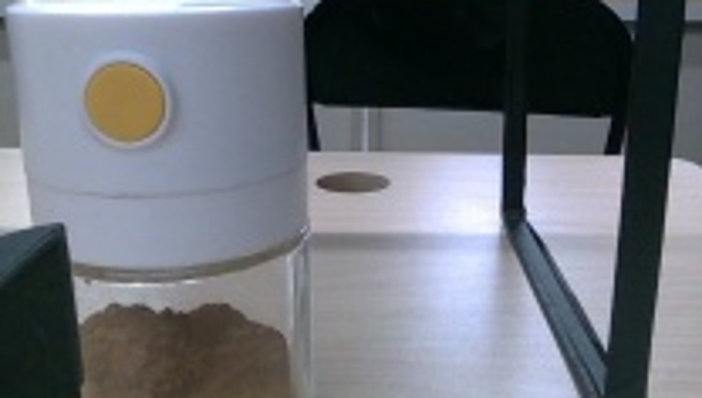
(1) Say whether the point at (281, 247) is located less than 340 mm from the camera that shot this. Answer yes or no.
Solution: Yes.
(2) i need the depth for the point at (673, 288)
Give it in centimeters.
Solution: 32.7
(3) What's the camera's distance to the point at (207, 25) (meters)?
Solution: 0.129
